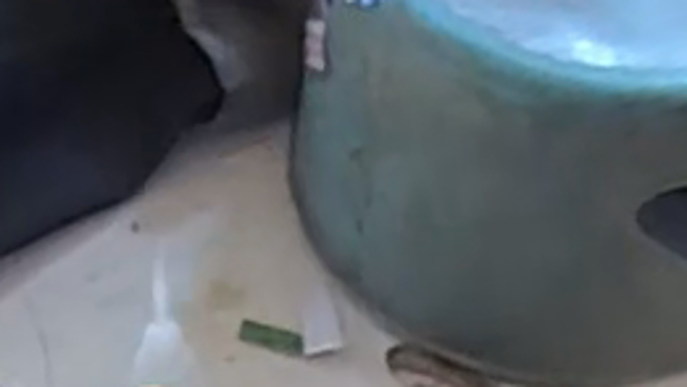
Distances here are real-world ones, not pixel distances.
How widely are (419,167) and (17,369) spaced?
0.646 ft

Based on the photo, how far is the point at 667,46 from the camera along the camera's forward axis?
1.939 feet

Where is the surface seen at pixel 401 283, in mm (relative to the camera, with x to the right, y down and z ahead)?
(24, 38, 663)

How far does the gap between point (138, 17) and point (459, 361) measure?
21.8 centimetres

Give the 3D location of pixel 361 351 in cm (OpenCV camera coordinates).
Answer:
(0.8, 6.8, 68.0)

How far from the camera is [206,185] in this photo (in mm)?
740

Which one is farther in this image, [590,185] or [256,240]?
[256,240]

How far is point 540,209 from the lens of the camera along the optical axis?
60.2cm

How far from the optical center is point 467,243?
0.625 metres

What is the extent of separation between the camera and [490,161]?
1.953 feet

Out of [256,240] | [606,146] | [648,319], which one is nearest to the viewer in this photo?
[606,146]

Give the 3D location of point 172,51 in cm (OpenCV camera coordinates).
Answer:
(-7.9, -6.6, 73.7)

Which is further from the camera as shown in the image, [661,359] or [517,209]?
[661,359]

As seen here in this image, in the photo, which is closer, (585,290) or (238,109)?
(585,290)

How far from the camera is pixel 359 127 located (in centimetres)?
64.9

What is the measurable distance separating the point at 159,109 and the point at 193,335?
0.376ft

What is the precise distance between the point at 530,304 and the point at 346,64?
0.122 metres

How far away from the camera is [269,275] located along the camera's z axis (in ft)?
2.344

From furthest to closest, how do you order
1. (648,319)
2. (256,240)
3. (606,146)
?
(256,240), (648,319), (606,146)

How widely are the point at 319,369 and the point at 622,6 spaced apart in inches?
8.00

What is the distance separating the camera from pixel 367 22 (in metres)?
0.616

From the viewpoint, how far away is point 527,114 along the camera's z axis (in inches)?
22.80

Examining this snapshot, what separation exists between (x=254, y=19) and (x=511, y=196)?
200mm
